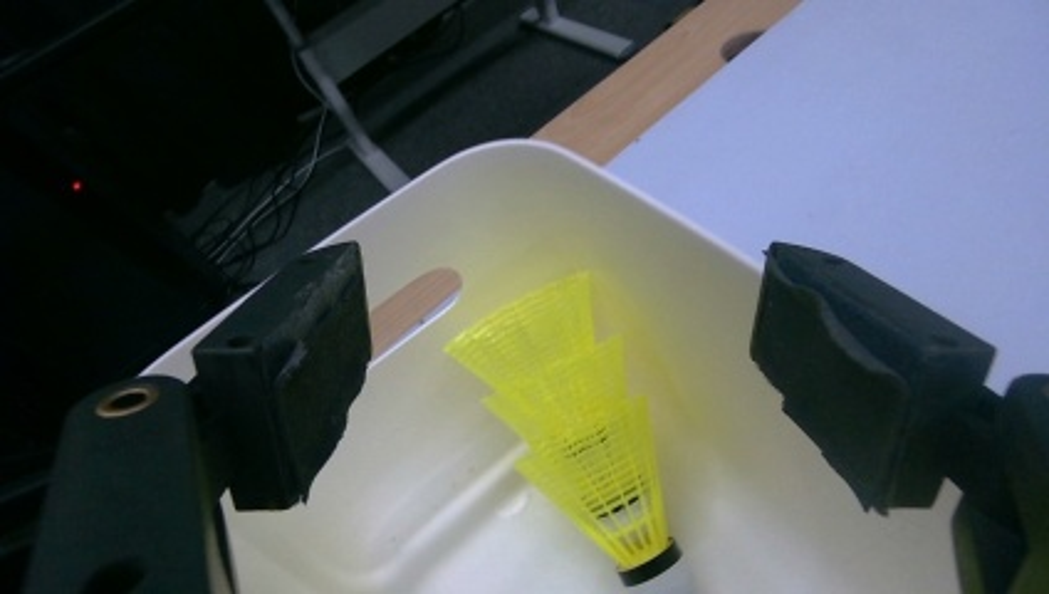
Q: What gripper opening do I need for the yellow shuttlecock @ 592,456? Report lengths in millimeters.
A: Roughly 59 mm
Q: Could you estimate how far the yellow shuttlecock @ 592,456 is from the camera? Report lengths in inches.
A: Roughly 8.3 in
